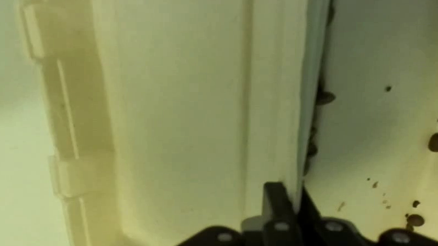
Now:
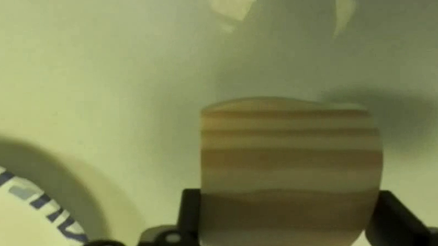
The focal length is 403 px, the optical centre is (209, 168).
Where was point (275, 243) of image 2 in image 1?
out of view
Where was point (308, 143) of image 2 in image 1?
out of view
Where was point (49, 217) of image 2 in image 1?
out of view
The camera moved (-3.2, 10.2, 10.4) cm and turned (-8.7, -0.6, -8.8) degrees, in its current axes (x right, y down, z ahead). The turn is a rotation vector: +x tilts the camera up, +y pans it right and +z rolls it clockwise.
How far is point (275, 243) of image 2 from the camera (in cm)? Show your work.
In image 1: out of view, so can't triangulate
Estimated depth ≈ 16.1 cm
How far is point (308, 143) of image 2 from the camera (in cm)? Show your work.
In image 1: out of view, so can't triangulate
Estimated depth ≈ 14.5 cm
